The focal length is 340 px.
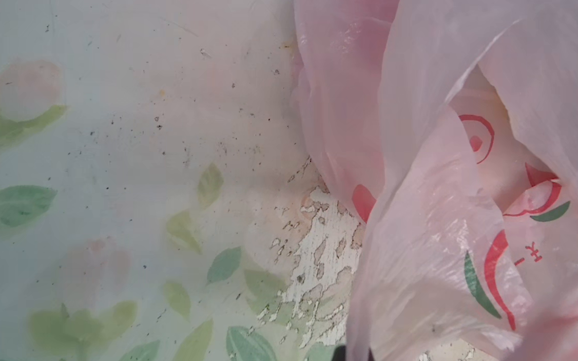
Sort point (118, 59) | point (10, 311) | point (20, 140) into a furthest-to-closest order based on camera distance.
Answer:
point (118, 59) > point (20, 140) > point (10, 311)

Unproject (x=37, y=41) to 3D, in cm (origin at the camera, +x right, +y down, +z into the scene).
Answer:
(-18.3, -9.9, 29.2)

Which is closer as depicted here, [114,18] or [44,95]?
[44,95]

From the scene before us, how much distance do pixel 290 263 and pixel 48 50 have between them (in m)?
0.234

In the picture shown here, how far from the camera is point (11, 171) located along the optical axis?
0.866ft

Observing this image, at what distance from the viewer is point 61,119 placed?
27.6cm

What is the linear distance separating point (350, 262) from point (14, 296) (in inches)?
8.21

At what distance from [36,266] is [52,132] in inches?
3.32

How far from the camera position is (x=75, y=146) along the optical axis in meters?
0.271

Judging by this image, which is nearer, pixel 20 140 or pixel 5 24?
pixel 20 140

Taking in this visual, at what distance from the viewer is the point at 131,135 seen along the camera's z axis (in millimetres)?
276

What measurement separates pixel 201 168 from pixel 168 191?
2.6 centimetres

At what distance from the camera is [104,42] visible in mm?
296

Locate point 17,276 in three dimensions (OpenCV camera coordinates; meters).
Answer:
(-0.161, 0.052, 0.248)

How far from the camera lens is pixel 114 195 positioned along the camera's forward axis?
0.264 meters

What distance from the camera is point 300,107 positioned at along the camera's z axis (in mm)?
288

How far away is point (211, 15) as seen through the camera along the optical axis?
1.020 ft

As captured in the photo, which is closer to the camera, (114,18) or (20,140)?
(20,140)

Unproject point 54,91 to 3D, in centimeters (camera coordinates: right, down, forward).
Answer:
(-16.4, -6.2, 28.2)

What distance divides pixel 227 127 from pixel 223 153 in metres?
0.021

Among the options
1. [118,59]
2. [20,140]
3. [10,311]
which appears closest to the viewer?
[10,311]

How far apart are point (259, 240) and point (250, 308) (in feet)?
0.139

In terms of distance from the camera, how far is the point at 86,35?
29.6 centimetres
